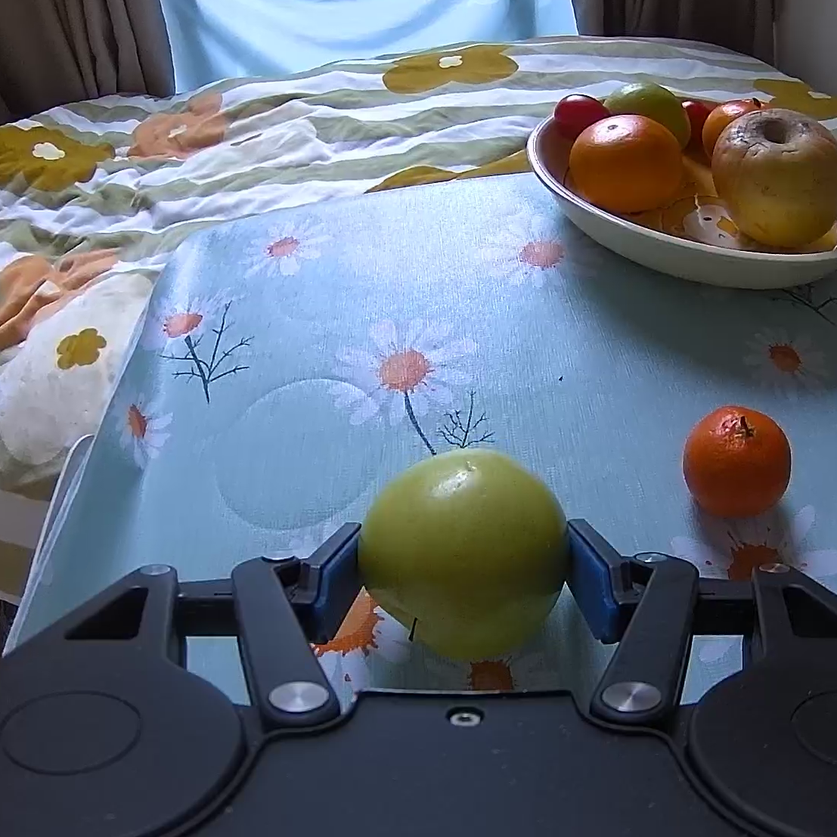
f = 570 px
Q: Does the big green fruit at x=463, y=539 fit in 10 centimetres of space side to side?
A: yes
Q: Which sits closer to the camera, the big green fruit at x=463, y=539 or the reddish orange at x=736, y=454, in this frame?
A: big green fruit
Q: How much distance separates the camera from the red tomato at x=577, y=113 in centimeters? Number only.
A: 29
